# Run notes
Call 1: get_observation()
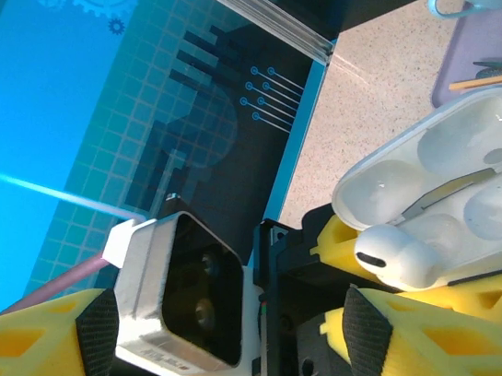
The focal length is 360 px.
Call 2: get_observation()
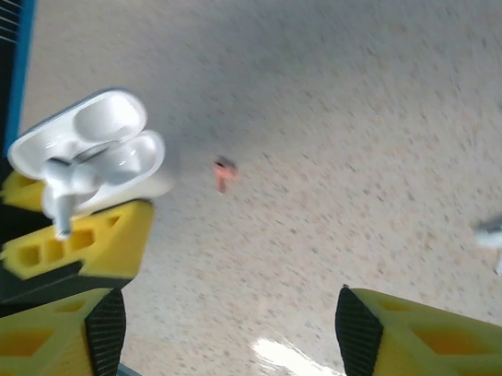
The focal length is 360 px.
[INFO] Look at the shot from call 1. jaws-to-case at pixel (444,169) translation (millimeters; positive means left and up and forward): -60, +29, +22
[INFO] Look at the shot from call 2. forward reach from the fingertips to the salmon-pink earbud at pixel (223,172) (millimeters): 249
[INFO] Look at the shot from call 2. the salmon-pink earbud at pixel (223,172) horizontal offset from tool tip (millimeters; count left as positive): +3
